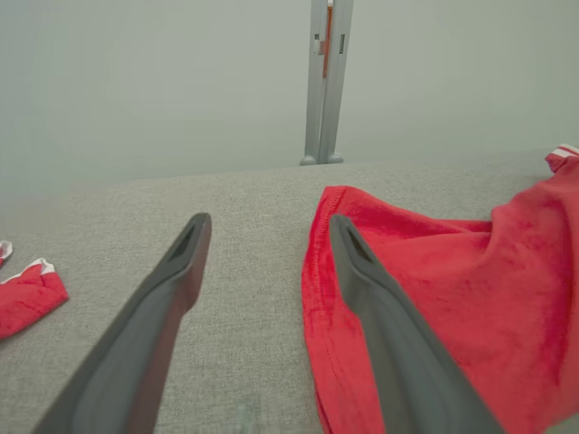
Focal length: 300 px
Find the depth of the point at <574, 54>. -> roughly 68.2 cm
Quick check: how far is the point at <391, 295> from the point at <215, 268>? -> roughly 18.6 cm
Between the point at <408, 330> and the point at <561, 22>, how far is it? -> roughly 90.9 cm
Please determine whether the point at <561, 22> is closer to the camera than the point at <264, 233>. Yes or no? -> no
What depth does the camera see the point at <554, 386> at? -> roughly 16.4 cm
Need the closer of the point at <215, 268> and the point at <391, 295> to the camera. -> the point at <391, 295>
What depth would a depth sensor at the camera report for the point at <408, 330>? -> roughly 6.7 cm
